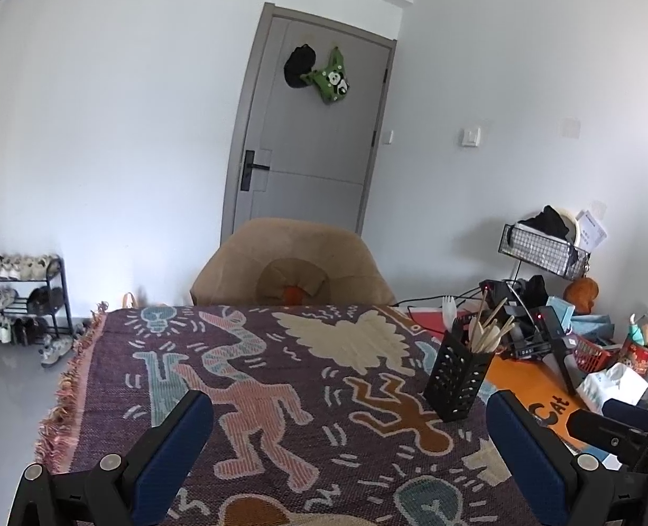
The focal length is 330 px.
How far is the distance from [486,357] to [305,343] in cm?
31.6

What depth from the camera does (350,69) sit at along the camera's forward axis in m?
1.675

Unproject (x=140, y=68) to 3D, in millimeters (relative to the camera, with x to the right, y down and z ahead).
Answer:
(-978, -1053, 1296)

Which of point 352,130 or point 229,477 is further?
point 352,130

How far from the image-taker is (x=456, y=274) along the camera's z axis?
123.0 cm

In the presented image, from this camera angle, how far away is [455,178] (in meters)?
1.258

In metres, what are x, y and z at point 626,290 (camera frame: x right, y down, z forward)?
(0.781, 0.044, 0.572)

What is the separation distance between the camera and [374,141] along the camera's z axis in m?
1.877

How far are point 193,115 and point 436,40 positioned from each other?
1314mm

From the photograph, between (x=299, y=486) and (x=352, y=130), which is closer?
(x=299, y=486)

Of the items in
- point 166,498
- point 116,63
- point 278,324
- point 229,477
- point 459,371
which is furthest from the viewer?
point 116,63

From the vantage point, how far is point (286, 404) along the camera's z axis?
0.403 meters

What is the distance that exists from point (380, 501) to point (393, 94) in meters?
1.958

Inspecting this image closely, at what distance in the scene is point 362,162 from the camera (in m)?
1.901

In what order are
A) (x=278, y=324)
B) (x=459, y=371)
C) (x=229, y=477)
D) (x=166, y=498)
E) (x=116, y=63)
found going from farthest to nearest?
(x=116, y=63) > (x=278, y=324) > (x=459, y=371) > (x=229, y=477) > (x=166, y=498)

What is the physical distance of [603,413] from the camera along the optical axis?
0.175 m

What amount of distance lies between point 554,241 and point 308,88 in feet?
4.885

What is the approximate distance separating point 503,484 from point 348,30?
2.105 metres

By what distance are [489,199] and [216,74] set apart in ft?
4.782

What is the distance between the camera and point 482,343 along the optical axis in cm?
37.9

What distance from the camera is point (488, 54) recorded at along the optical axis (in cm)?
103.6

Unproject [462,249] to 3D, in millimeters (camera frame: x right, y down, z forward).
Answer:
(544, -64, 1209)

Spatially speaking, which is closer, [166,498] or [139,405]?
[166,498]
